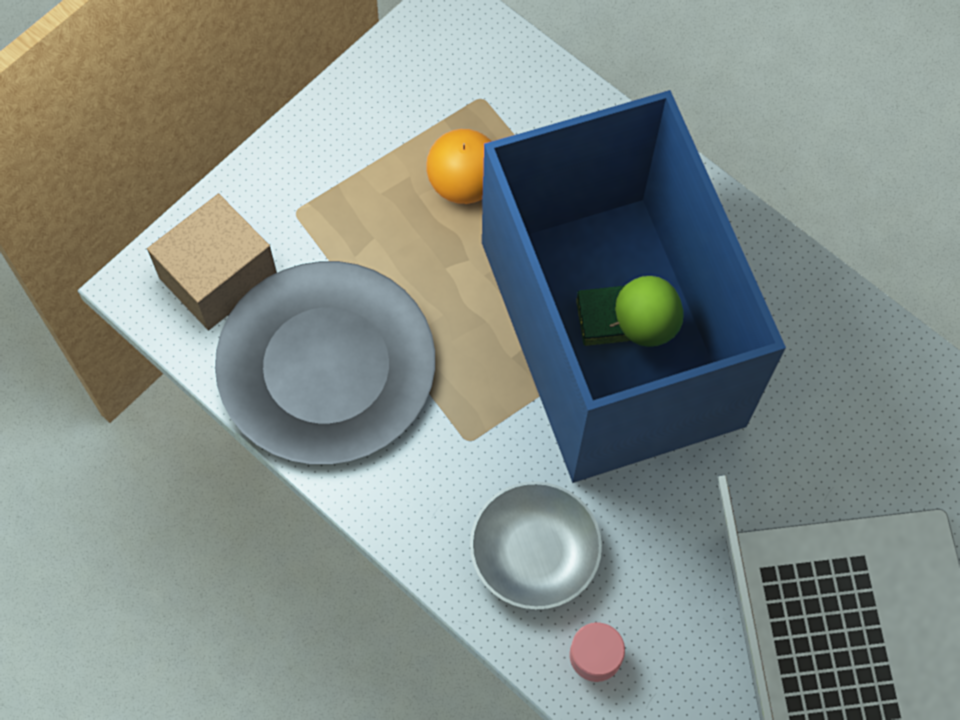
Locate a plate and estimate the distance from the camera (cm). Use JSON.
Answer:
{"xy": [325, 362], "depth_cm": 168.5}

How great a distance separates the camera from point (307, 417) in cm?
166.1

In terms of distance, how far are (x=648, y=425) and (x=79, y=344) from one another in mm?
938

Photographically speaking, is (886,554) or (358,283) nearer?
(886,554)

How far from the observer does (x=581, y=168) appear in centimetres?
164.6

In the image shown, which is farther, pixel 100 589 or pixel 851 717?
pixel 100 589

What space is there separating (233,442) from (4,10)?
0.905 meters

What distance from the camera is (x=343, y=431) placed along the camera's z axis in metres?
1.650

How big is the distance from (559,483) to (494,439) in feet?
0.278

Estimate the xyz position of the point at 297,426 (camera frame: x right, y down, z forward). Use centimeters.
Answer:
(-19.5, 7.1, 165.3)

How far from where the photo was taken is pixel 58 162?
1.799m

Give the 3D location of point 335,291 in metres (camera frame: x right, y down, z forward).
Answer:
(-0.160, -0.076, 1.712)

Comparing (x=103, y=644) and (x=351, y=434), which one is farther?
(x=103, y=644)

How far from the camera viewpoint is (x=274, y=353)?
1689 millimetres

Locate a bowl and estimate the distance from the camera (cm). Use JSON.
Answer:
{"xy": [535, 545], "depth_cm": 161.0}

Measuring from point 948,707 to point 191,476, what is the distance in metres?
1.227

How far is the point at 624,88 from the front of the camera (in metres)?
2.625

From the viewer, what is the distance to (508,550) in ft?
5.274

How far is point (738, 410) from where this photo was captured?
5.247ft
